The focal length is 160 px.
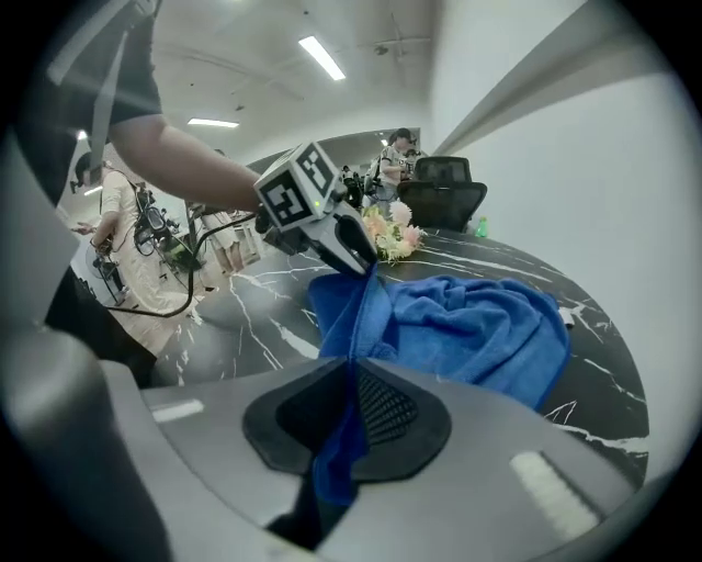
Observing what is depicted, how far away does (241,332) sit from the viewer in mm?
195

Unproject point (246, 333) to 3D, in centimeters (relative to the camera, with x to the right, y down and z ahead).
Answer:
(-14.7, 7.5, 19.3)

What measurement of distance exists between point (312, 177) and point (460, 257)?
1.088 ft

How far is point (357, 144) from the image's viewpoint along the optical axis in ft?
11.367

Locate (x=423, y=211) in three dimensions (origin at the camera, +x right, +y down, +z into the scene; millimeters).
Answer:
(428, -412, 944)

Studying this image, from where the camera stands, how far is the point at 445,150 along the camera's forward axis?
2.007 metres

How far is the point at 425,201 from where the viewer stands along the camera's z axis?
2.880ft

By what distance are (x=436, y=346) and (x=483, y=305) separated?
0.272 feet

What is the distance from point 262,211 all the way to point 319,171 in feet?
0.324

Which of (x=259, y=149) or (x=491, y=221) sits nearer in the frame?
(x=491, y=221)

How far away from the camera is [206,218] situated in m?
1.383

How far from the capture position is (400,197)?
36.38 inches

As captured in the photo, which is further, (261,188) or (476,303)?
(476,303)

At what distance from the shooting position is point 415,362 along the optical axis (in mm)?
144

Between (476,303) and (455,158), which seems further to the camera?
(455,158)

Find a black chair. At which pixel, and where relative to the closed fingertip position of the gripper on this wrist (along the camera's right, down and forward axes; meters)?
[445, 177], offset (0.486, -0.582, 0.622)

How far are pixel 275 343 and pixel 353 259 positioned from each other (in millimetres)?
149

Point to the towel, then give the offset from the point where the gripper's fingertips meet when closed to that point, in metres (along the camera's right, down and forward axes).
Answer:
(483, 324), offset (0.141, -0.004, 0.038)

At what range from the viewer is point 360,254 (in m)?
0.277
